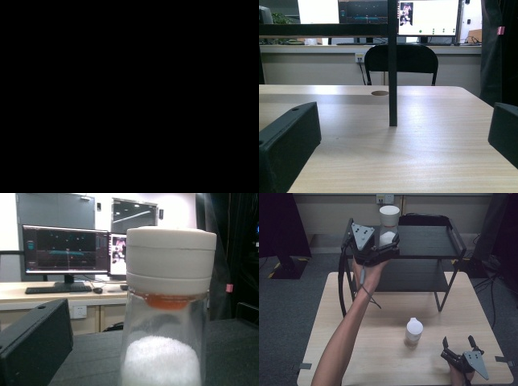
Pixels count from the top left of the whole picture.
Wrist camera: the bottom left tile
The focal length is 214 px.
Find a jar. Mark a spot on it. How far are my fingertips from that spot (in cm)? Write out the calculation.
Where the fingertips would meet: pixel (170, 306), depth ≈ 11.4 cm
Jar: pixel (165, 321), depth ≈ 12.2 cm
Ahead = object depth - fingertip depth = 12.2 - 11.4 = 0.8 cm
Right of the fingertips ≈ -0.2 cm
Down from the fingertips ≈ 0.9 cm
Distance = √(ahead² + right² + down²) = √(0.8² + (-0.2)² + 0.9²) = 1.2 cm
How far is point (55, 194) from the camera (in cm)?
271.2
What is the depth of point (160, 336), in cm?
12.3
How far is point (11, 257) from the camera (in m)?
1.838
